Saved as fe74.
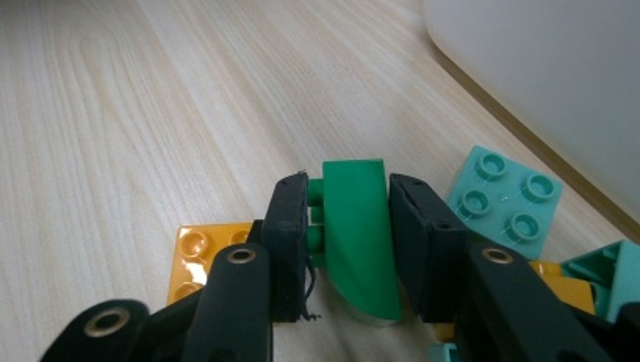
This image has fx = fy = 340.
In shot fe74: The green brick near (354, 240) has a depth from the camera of 0.093 m.
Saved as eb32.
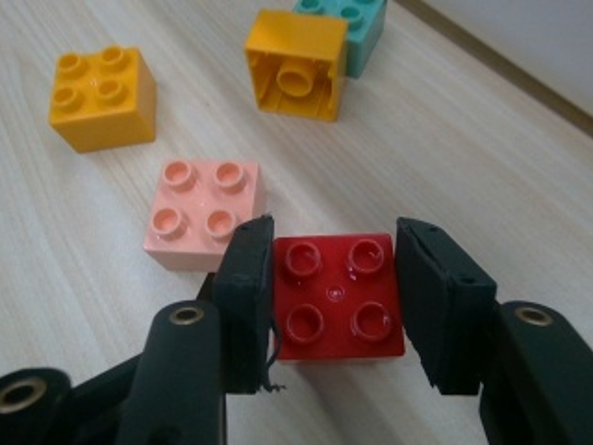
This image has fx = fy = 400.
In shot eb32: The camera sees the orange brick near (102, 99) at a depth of 0.139 m.
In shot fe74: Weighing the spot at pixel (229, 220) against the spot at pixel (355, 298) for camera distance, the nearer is the spot at pixel (355, 298).
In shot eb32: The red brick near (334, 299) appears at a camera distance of 0.095 m.
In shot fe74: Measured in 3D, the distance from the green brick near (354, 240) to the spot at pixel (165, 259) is 0.078 m.
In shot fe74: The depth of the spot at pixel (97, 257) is 0.129 m.
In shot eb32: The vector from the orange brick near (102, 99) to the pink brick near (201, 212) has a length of 0.058 m.
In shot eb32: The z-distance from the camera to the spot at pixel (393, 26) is 0.173 m.
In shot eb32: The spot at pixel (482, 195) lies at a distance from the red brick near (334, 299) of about 0.075 m.
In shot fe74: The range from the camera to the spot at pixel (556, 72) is 0.111 m.
